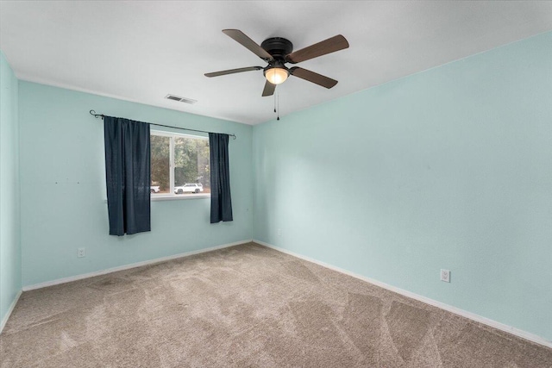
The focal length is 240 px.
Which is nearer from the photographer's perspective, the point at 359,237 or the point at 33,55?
the point at 33,55

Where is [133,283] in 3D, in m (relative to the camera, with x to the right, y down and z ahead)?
(-1.76, 1.22, 2.96)

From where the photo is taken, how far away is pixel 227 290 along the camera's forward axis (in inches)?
110

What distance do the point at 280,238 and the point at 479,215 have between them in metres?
2.86

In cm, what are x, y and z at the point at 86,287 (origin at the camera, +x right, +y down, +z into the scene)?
(-223, 122, 284)

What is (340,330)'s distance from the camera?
2.04 metres

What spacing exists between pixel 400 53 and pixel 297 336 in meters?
2.62

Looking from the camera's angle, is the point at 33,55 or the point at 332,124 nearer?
the point at 33,55

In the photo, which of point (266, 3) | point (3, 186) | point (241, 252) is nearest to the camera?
point (266, 3)

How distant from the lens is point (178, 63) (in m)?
2.37

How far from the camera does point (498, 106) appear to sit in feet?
6.87

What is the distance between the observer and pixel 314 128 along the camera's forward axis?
3715mm

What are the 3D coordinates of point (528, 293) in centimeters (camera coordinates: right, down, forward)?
(204, 89, 195)

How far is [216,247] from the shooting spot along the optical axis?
14.5ft

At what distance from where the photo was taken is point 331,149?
3469mm

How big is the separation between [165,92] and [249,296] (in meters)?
2.73

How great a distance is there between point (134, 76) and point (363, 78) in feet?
8.38

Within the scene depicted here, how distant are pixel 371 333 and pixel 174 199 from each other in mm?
3248

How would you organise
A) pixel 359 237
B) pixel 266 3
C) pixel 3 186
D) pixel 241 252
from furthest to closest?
pixel 241 252
pixel 359 237
pixel 3 186
pixel 266 3

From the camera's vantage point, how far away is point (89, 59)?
2.30 m

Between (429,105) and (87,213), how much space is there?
14.0ft

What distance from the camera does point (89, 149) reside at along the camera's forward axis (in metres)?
3.14

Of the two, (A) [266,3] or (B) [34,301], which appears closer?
(A) [266,3]
